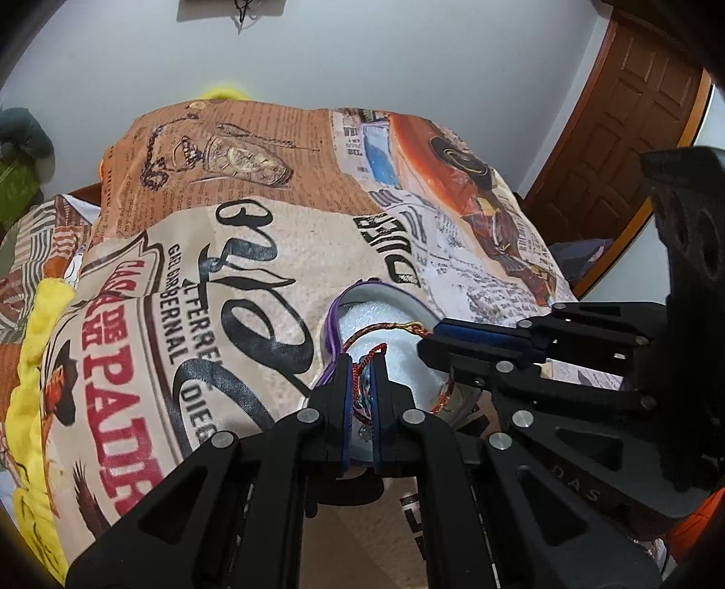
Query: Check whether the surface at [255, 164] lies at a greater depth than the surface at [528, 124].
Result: no
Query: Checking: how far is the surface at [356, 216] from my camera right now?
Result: 29.6cm
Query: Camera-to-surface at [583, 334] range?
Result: 9.4cm
